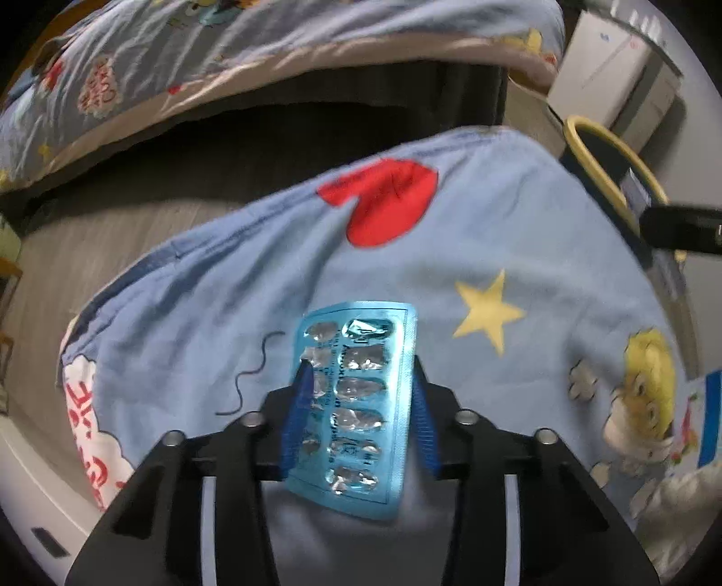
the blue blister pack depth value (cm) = 10.3
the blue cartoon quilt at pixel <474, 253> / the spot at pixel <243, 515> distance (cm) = 18.0
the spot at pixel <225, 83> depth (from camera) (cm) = 28.8
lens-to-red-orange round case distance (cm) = Not in frame
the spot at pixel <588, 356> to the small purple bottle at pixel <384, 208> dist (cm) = Small purple bottle not visible
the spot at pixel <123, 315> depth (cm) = 12.7
